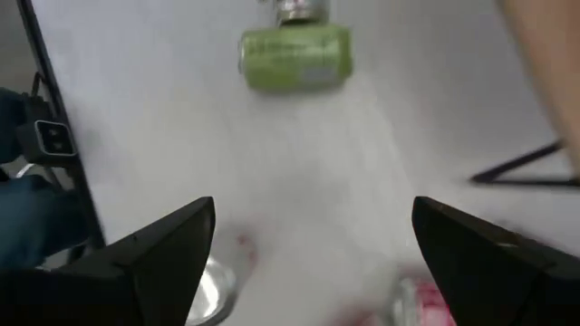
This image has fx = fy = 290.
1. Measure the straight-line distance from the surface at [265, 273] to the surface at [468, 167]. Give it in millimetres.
The distance separating the surface at [265, 273] and the surface at [468, 167] is roughly 282 mm.
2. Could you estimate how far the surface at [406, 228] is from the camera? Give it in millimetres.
The surface at [406, 228] is at a depth of 357 mm.
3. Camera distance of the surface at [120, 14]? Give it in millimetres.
The distance between the lens and the surface at [120, 14] is 387 mm.
